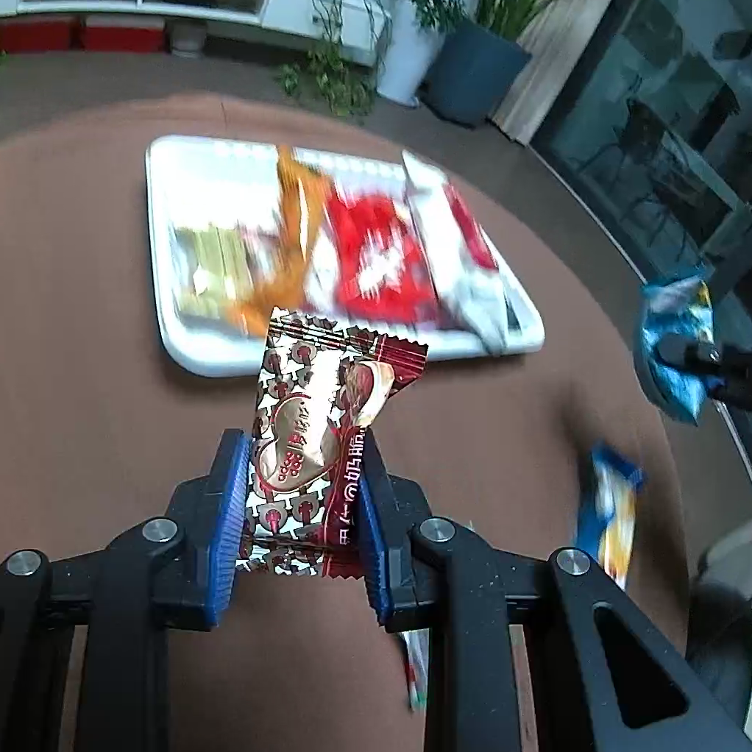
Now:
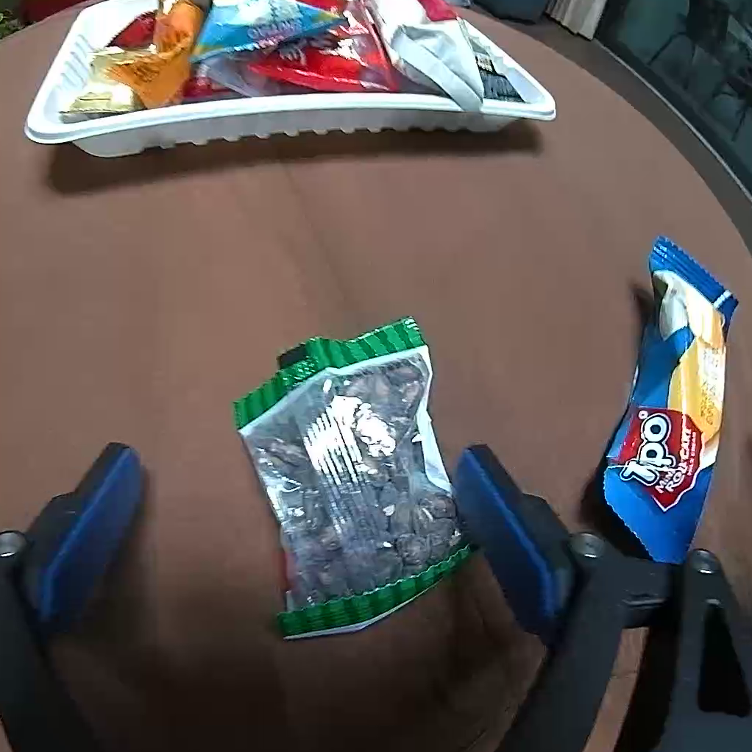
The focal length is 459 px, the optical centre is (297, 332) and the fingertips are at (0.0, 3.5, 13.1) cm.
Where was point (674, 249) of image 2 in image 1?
[608, 452]
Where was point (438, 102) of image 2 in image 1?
[472, 343]
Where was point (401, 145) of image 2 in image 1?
[435, 369]
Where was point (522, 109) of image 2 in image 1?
[524, 343]
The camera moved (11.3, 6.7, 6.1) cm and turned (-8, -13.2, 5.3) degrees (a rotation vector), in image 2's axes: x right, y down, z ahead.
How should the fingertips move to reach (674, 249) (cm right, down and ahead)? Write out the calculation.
In image 1: (608, 452)
Lens distortion: too large to triangulate
Depth ≈ 14.8 cm
Right of the camera ≈ 16.6 cm
Down from the camera ≈ -3.7 cm
Offset = (right, down, depth) - fingertips = (16.6, -3.7, 14.8) - (0.0, 3.5, 13.1) = (16.6, -7.2, 1.7) cm
Would closing now pinch that exact spot? no
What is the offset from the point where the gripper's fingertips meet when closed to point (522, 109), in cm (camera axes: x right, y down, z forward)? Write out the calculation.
In image 1: (524, 343)
Lens distortion: large, but it mostly cancels out here
Corrected for the turn = (524, 343) rotated by (8, 13.2, -5.3) degrees = (676, 245)
Parallax in x = 676 - 522 = 154 px
Pixels from centre = 676 - 297 = 379 px
Depth = (focal length * move right - pixels from centre * move ahead) / parallax = (459 * 11.3 - 379 * 6.1) / 154 = (5186.7 - 2311.9) / 154 = 2874.8 / 154 = 18.7 cm
Right of the camera ≈ 11.1 cm
Down from the camera ≈ -11.0 cm
Offset = (right, down, depth) - fingertips = (11.1, -11.0, 18.7) - (0.0, 3.5, 13.1) = (11.1, -14.5, 5.6) cm
Would closing now pinch that exact spot? no
